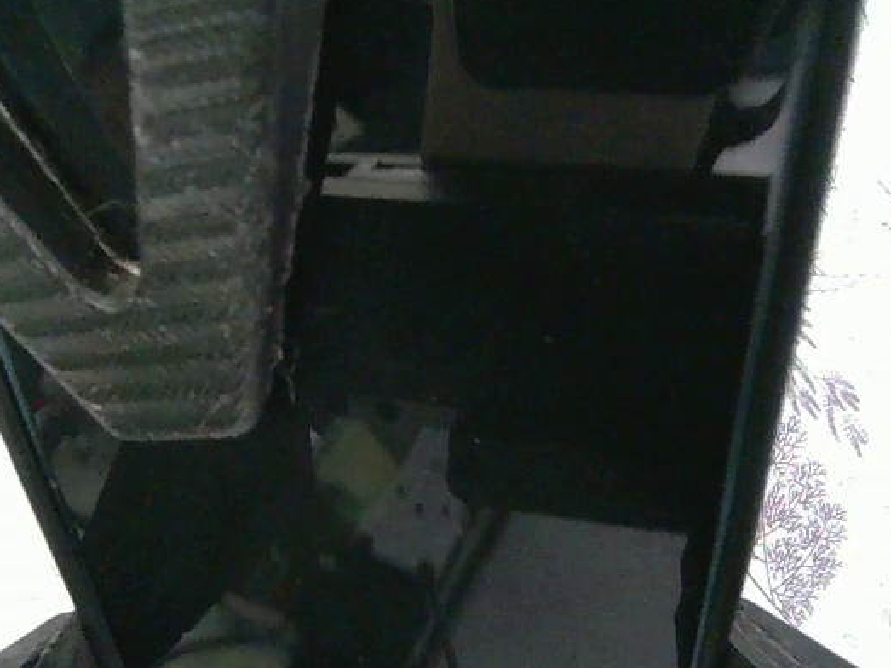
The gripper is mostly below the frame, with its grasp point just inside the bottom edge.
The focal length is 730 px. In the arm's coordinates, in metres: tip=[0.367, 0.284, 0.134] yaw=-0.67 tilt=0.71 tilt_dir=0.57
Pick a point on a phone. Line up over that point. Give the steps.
Phone: at (515, 401)
Where the gripper would land: (403, 650)
Gap right in the picture ≈ 0.000 m
Gap up in the picture ≈ 0.026 m
Picture right, in the arm's axes = (cos(yaw), sin(yaw)) = (cos(-0.67), sin(-0.67)) = (0.784, -0.621)
Picture up, in the arm's axes = (-sin(yaw), cos(yaw)) = (0.621, 0.784)
Move = gap right × picture right + gap up × picture up = 0.000 × (0.784, -0.621) + 0.026 × (0.621, 0.784) = (0.016, 0.020) m
Goal = tip + move = (0.367, 0.284) + (0.016, 0.020) = (0.383, 0.304) m
Distance to move = √(0.016² + 0.020²) = 0.026 m
Lined up already (within 0.02 m)? 0.026 ≥ 0.02, so no
